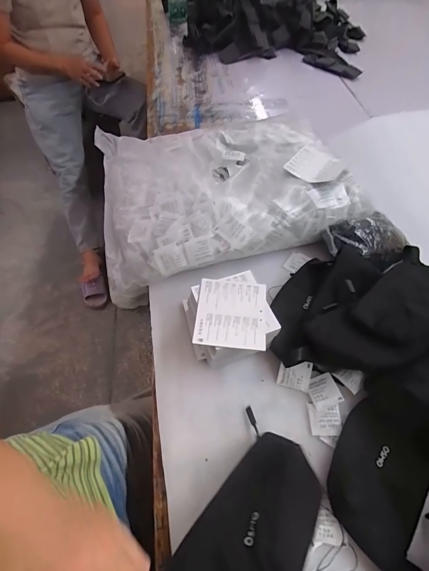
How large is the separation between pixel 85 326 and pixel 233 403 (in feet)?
3.67

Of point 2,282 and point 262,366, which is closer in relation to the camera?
point 262,366

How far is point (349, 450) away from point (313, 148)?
51.1cm

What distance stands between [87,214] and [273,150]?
3.695 ft

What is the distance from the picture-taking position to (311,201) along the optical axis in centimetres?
52.6

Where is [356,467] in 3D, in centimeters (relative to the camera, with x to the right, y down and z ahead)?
(16.0, 20.6, 36.0)

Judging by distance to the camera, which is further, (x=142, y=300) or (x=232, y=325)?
(x=142, y=300)

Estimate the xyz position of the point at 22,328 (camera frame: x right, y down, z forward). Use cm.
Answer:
(-78.8, 17.6, 131.0)

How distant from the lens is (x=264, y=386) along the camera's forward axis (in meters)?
0.44

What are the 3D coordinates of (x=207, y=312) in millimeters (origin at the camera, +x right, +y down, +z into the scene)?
(-10, 36, 422)

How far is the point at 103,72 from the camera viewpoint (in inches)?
48.88

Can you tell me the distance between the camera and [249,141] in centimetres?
62.6

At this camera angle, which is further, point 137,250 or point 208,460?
point 137,250

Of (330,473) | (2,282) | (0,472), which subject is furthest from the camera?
(2,282)

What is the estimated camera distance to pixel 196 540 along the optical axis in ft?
0.93

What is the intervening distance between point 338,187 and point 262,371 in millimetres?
334

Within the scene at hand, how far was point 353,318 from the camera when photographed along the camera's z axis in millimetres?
417

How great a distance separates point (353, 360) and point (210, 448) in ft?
0.68

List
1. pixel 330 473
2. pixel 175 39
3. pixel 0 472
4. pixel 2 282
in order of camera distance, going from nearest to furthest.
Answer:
1. pixel 0 472
2. pixel 330 473
3. pixel 175 39
4. pixel 2 282

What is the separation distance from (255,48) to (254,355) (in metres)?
1.07

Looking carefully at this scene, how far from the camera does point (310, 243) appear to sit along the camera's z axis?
56.7cm

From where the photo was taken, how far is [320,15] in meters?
1.12

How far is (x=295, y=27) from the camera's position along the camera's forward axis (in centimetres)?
107.9
